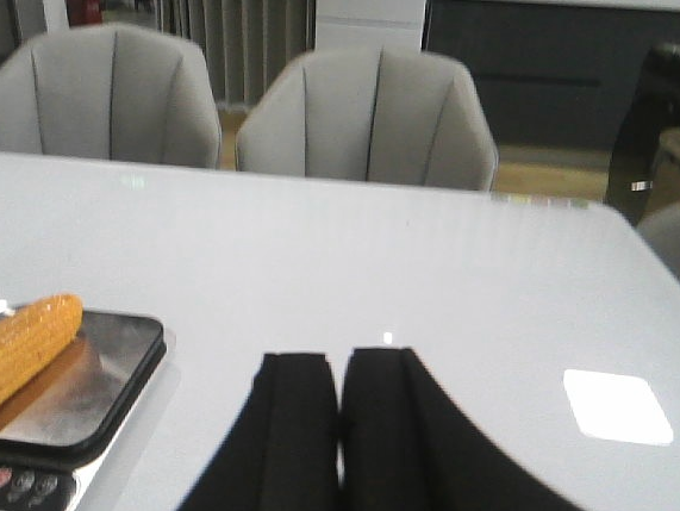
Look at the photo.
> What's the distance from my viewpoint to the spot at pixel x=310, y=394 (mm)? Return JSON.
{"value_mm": 101}
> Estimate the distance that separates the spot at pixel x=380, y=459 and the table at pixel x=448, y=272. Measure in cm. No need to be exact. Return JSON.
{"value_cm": 58}
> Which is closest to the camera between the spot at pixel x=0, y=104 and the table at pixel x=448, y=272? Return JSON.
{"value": "table at pixel x=448, y=272"}
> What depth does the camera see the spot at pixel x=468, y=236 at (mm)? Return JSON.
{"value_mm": 745}
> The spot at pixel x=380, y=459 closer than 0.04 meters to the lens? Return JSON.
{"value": false}
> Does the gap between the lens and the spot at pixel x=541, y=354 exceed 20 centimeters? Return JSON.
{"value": true}
